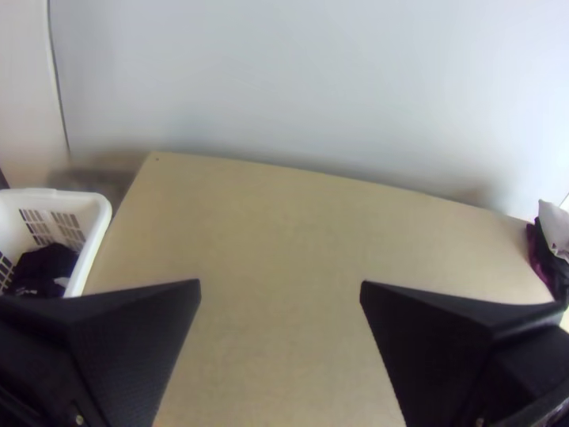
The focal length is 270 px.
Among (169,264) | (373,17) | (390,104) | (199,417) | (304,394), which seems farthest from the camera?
(390,104)

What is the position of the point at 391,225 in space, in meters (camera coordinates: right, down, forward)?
(0.204, 0.022, 0.493)

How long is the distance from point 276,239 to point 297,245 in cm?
3.5

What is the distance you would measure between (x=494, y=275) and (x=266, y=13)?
706mm

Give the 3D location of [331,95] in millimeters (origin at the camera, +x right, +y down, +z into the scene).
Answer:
(102, -253, 542)

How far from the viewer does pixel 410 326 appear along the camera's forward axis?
0.070 meters

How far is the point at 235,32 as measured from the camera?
44.1 centimetres

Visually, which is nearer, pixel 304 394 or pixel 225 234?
pixel 304 394

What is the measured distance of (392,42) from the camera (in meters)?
0.441

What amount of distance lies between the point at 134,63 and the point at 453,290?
79.2cm

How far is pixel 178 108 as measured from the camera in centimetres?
56.7

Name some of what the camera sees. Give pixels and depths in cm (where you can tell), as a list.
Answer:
- shirt (558,228)
- white basket (97,236): 34.1 cm

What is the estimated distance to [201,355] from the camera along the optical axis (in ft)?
0.922

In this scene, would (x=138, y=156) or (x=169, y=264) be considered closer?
(x=169, y=264)

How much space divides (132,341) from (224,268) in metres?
0.318

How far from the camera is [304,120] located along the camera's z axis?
59.0 centimetres

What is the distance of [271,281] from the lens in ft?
1.214

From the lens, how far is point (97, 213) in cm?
38.5
